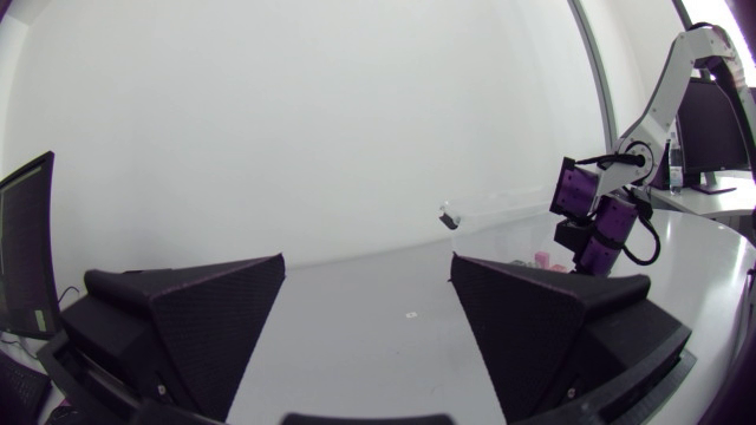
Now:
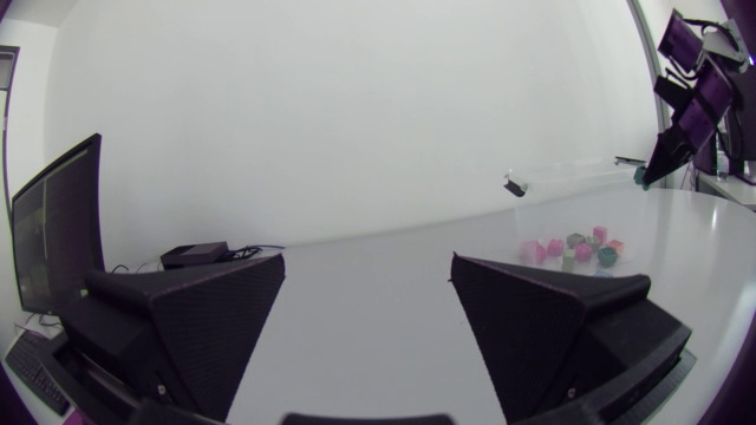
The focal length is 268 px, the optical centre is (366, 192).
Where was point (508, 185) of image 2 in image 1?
[443, 218]
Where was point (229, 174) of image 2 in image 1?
[174, 200]
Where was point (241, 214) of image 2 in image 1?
[185, 241]
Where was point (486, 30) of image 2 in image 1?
[432, 61]
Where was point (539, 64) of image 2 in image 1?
[483, 94]
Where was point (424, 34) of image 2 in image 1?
[370, 65]
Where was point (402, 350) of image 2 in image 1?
[339, 379]
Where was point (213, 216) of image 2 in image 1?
[158, 242]
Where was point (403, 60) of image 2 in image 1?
[347, 91]
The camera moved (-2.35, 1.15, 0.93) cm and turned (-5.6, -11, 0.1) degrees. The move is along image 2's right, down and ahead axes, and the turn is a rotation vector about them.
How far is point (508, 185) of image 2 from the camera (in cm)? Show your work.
Match in image 1: (443, 218)
Lens distortion: too large to triangulate
Depth by eye: about 42.2 cm
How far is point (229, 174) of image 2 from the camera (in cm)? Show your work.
Match in image 1: (174, 200)
Lens distortion: too large to triangulate
Depth by eye: about 79.3 cm
